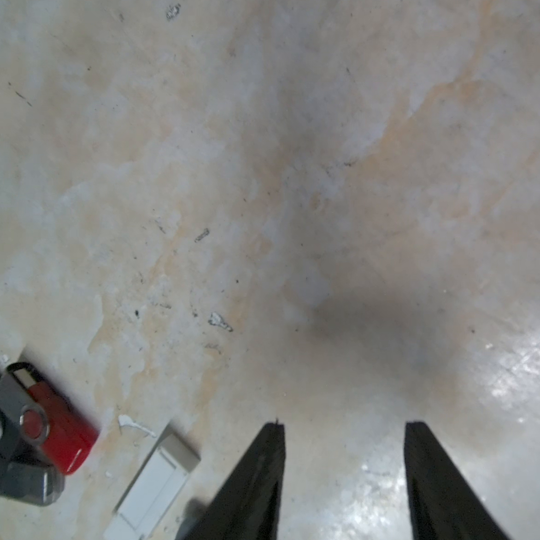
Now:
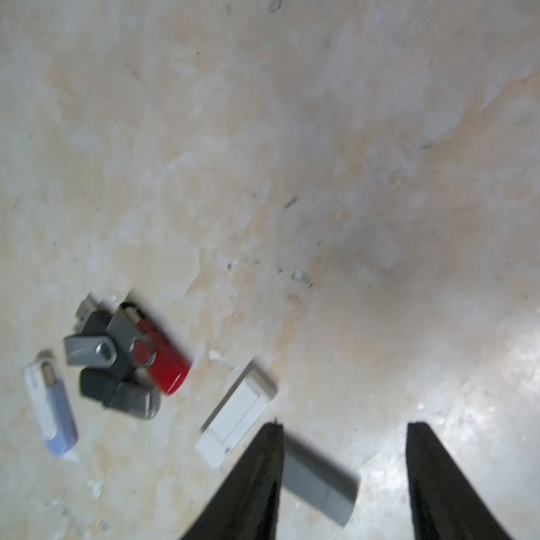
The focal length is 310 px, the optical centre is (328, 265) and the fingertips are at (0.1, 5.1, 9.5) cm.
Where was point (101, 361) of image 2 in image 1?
out of view
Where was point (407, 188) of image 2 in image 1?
[332, 212]
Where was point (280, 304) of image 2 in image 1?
[197, 355]
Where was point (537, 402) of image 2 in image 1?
[494, 455]
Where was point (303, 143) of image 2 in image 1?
[212, 166]
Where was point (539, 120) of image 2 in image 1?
[470, 128]
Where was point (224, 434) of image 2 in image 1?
[137, 519]
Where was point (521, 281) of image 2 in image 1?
[465, 313]
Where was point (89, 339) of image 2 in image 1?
out of view
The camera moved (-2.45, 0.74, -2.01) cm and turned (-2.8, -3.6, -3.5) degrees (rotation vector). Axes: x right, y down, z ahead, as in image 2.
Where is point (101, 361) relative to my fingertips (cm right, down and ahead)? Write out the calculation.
Match in image 1: out of view, so can't triangulate
Depth by eye ≈ 18.0 cm
Right of the camera ≈ -13.3 cm
Down from the camera ≈ 5.3 cm
Offset = (right, down, depth) − fingertips = (-13.3, 5.3, 18.0) − (0.1, 5.1, 9.5) = (-13.4, 0.2, 8.5) cm
Between the fingers? no
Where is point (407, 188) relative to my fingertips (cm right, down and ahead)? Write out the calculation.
Match in image 1: (332, 212)
Lens distortion: small
Without the rotation = (332, 212) rotated by (2.8, 3.6, 3.5) degrees = (355, 197)
Parallax in x = 355 − 407 = -52 px
Pixels from centre = 355 − 328 = 27 px
Depth = (focal length × move right − pixels from centre × move ahead) ÷ parallax = (310 × (-2.45) − 27 × (-2.01)) ÷ (-52) = (-759.5 − (-54.27)) ÷ (-52) = -705.23 ÷ (-52) = 13.6 cm
Right of the camera ≈ 3.5 cm
Down from the camera ≈ -3.1 cm
Offset = (right, down, depth) − fingertips = (3.5, -3.1, 13.6) − (0.1, 5.1, 9.5) = (3.4, -8.2, 4.1) cm
Between the fingers? no
